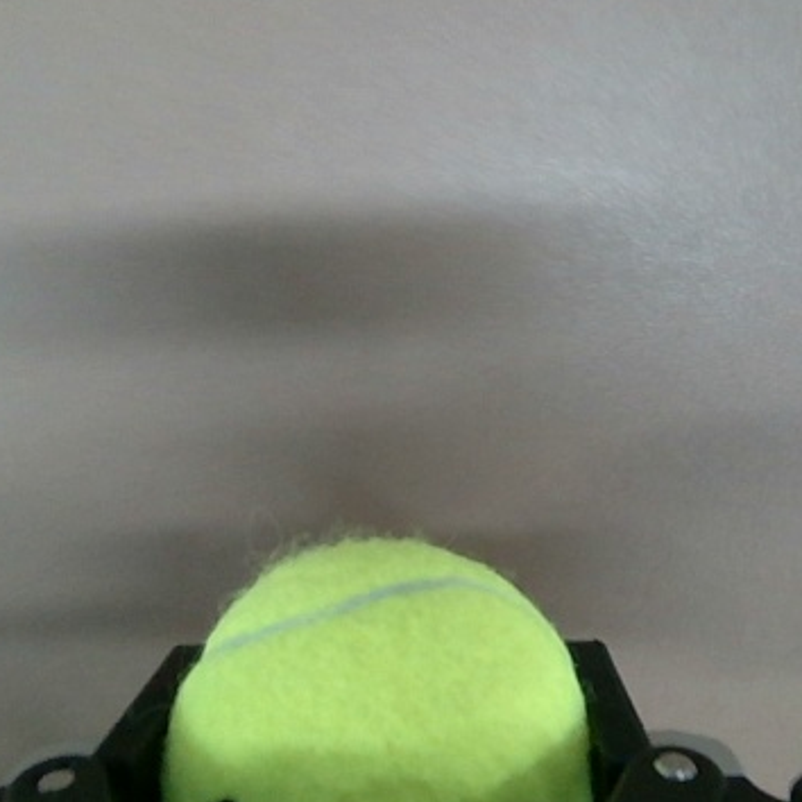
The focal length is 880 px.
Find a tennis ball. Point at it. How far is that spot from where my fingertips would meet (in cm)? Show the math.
Where the fingertips would meet: at (389, 678), depth: about 16.4 cm
Tennis ball: at (379, 741), depth: about 11.2 cm
Forward = object depth - fingertip depth = 11.2 - 16.4 = -5.2 cm
Right of the fingertips: about 0.2 cm
Down from the fingertips: about -1.0 cm
Distance = sqrt(forward^2 + right^2 + down^2) = sqrt((-5.2)^2 + 0.2^2 + (-1.0)^2) = 5.3 cm
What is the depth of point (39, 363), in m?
0.22
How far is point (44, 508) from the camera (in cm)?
23.0
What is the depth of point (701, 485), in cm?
22.5
